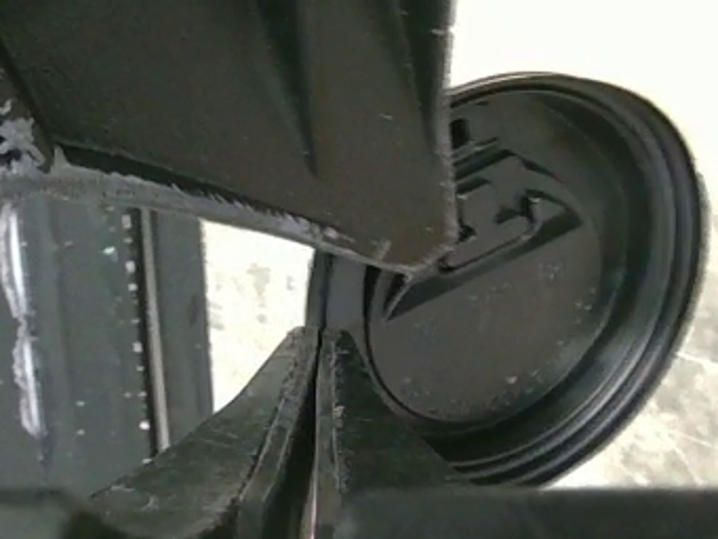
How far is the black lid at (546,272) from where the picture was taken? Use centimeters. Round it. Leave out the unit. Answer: 17
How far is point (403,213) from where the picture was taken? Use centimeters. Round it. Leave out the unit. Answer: 13
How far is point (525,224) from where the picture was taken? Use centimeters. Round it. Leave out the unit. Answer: 16
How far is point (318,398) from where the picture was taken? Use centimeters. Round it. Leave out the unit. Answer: 11
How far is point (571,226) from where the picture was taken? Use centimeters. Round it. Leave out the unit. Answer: 17
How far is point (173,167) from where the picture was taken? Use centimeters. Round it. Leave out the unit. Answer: 10
